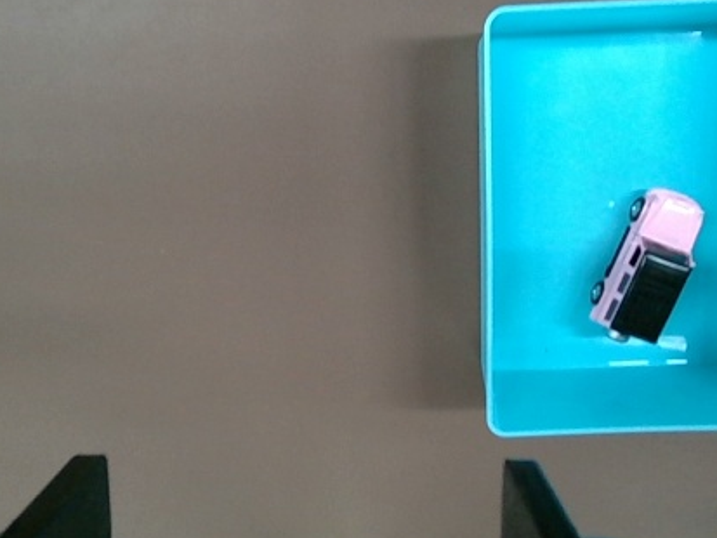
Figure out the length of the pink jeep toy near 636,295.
Approximately 12.8 cm

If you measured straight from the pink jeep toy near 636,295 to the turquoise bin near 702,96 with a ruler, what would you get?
Approximately 17.5 cm

